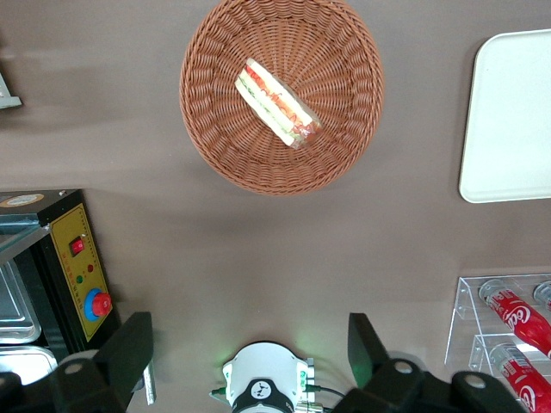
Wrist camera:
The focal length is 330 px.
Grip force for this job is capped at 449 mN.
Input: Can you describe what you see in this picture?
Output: A wrapped sandwich lies in a round wicker basket on a grey-brown surface, with a white tray, a clear holder of red bottles, a black and yellow appliance and a white device between two dark gripper fingers around it.
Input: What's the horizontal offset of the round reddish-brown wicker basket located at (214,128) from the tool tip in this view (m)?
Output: Left by 0.087 metres
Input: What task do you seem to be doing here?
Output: I seem to be handling food, perhaps picking up or having just placed a wrapped sandwich.
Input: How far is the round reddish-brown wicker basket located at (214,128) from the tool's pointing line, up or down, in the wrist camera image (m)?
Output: Up by 0.120 metres
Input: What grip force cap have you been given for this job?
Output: 449 mN
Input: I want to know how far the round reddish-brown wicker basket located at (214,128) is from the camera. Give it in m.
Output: About 0.534 metres
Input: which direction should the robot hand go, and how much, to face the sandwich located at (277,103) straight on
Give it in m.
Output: Right by 0.014 metres and up by 0.146 metres
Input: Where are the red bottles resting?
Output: In the clear holder
